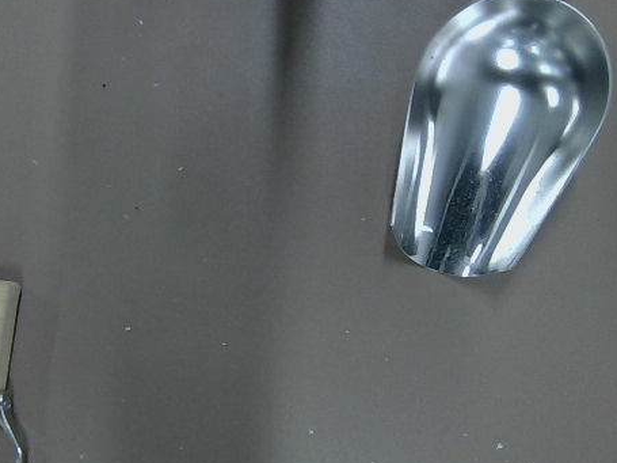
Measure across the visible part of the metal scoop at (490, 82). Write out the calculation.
Actual span ≈ 9.7 cm
Edge pixels: (429, 46), (590, 142)
Span in pixels = √((590 − 429)² + (142 − 46)²) = 187 px
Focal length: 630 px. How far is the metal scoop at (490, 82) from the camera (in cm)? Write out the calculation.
Depth = focal length × actual span / span in pixels = 630 × 9.7 / 187 = 32.7 cm
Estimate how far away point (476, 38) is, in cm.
33.1
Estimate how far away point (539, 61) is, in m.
0.331
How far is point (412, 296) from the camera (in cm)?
35.3
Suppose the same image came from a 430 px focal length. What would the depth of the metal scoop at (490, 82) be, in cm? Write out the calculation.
Depth = focal length × actual span / span in pixels = 430 × 9.7 / 187 = 22.3 cm
